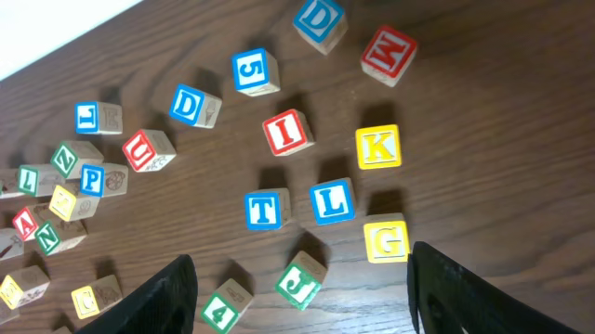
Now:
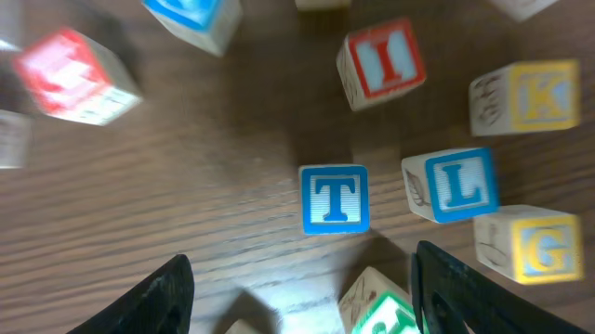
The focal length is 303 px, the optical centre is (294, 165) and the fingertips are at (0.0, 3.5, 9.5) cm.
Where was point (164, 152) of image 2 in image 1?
[189, 183]
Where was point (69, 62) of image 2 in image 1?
[140, 145]
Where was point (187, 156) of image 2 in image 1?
[200, 186]
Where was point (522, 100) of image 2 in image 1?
[365, 150]
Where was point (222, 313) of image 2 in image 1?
[222, 274]
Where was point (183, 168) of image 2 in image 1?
[199, 192]
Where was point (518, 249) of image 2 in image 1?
[370, 241]
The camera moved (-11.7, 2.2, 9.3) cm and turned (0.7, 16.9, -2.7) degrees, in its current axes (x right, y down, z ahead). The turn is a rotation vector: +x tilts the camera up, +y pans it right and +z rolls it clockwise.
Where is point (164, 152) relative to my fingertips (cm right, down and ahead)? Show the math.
Same point in image 1: (189, 183)
Lens distortion: small
With the camera's turn undone = (189, 183) rotated by (-0.7, -16.9, 2.7) degrees = (73, 182)
Shift in x = 73 - 164 = -91 px
Pixels from centre = 73 - 294 = -221 px
Depth = (focal length × move right - pixels from centre × move ahead) / shift = (303 × (-11.7) - (-221) × 9.3) / (-91) = (-3545.1 - (-2055.3)) / (-91) = -1489.8 / (-91) = 16.4 cm
Right of the camera = (x - centre x) × depth / focal length = (164 - 294) × 16.4 / 303 = -7.0 cm
Down from the camera = (y - centre y) × depth / focal length = (152 - 165) × 16.4 / 303 = -0.7 cm
Offset = (right, down, depth) - fingertips = (-7.0, -0.7, 16.4) - (0.0, 3.5, 9.5) = (-7.0, -4.2, 6.9) cm
Between the fingers? no
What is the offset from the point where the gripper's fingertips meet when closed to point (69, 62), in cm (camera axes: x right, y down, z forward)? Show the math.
Same point in image 1: (140, 145)
Lens distortion: small
With the camera's turn undone = (140, 145) rotated by (-0.7, -16.9, 2.7) degrees = (5, 133)
Shift in y = 133 - 62 = 71 px
Pixels from centre = 133 - 165 = -32 px
Depth = (focal length × move down - pixels from centre × move ahead) / shift = (303 × 2.2 - (-32) × 9.3) / 71 = (666.6 - (-297.6)) / 71 = 964.2 / 71 = 13.6 cm
Right of the camera ≈ -10.3 cm
Down from the camera ≈ -4.7 cm
Offset = (right, down, depth) - fingertips = (-10.3, -4.7, 13.6) - (0.0, 3.5, 9.5) = (-10.3, -8.2, 4.1) cm
Between the fingers? no
